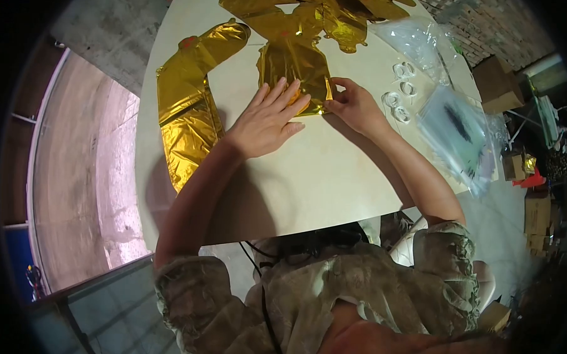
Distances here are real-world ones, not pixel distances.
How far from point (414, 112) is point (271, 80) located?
317 millimetres

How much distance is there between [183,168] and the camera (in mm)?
341

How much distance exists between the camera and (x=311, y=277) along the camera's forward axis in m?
0.257

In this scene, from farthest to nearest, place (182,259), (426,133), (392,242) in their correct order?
(392,242)
(426,133)
(182,259)

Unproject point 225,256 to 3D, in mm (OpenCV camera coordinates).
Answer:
(-377, 499, 1127)

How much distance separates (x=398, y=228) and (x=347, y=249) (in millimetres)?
932

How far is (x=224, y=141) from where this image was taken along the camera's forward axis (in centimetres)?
27.9

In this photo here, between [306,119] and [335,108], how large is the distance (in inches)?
2.42

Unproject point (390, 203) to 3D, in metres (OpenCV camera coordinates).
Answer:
(0.204, 0.049, 0.326)

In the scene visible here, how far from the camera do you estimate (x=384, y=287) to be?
0.222 meters

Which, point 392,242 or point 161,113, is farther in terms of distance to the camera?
point 392,242

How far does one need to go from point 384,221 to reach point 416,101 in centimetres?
90.5

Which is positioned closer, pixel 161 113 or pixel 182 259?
pixel 182 259

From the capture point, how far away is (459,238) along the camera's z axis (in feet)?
0.665

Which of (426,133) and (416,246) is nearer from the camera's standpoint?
(416,246)

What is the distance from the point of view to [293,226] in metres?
0.328

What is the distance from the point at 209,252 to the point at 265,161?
106.0 cm

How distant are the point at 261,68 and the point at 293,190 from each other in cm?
25.9

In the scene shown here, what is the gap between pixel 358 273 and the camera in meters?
0.268

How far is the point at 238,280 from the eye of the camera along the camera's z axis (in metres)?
1.131

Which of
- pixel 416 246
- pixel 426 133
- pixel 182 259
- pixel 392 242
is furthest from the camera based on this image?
pixel 392 242

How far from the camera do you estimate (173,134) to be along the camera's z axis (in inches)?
13.85

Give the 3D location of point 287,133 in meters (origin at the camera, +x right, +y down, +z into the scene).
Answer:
(0.006, -0.073, 0.320)
